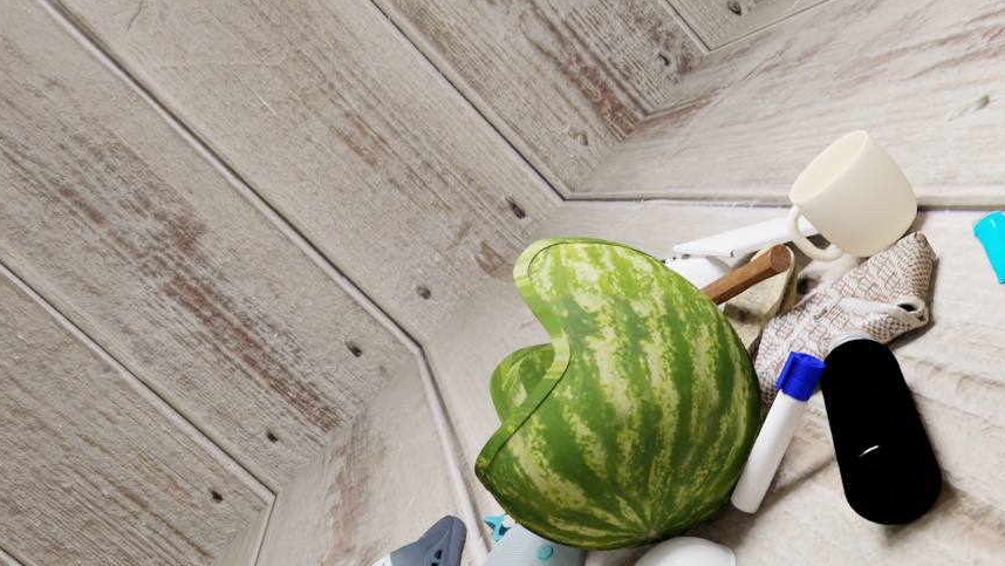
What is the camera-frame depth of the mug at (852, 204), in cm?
104.8
